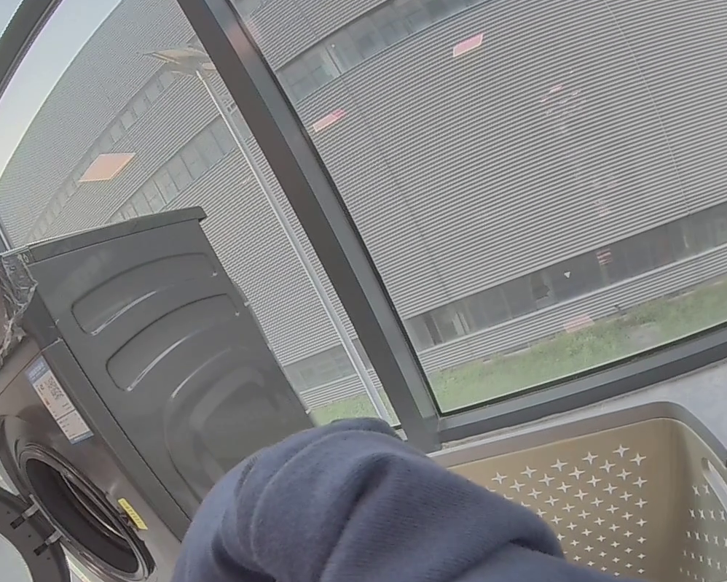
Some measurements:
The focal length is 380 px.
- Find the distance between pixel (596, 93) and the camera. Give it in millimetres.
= 818
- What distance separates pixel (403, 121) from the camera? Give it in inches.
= 36.8
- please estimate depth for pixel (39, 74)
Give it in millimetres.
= 1080
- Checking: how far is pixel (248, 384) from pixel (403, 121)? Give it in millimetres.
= 729
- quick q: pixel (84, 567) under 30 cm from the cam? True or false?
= false
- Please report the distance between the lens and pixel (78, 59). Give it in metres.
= 1.032
